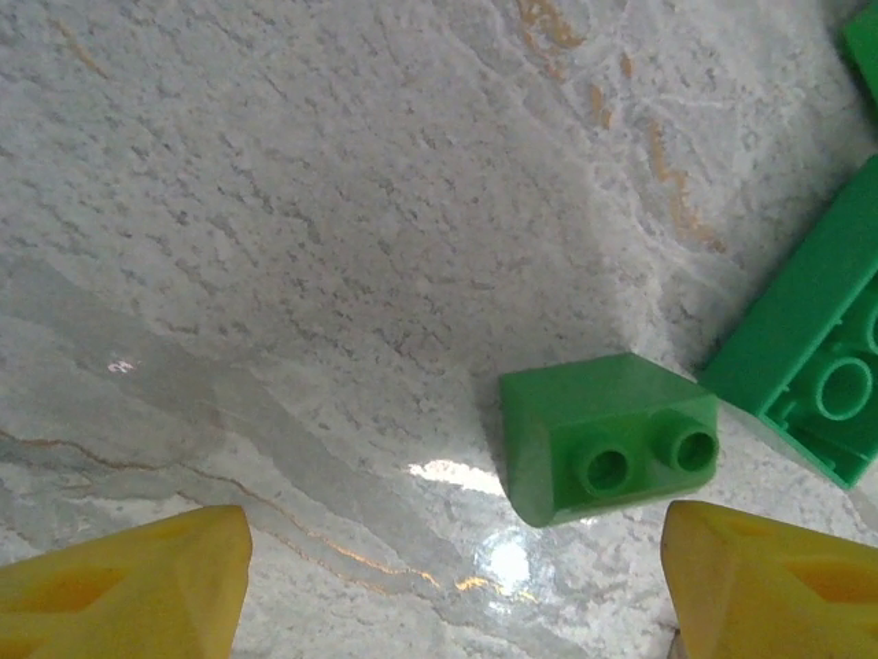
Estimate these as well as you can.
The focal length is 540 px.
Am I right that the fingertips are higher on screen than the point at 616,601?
yes

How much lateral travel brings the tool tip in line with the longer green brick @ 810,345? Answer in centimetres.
6.8 centimetres to the right

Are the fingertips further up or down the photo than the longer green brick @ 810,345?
down

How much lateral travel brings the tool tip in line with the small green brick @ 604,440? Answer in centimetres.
2.5 centimetres to the right

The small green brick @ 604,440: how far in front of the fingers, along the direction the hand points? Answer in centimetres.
about 0.5 centimetres

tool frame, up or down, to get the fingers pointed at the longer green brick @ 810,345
up

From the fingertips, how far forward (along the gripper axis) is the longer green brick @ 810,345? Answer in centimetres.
about 2.2 centimetres

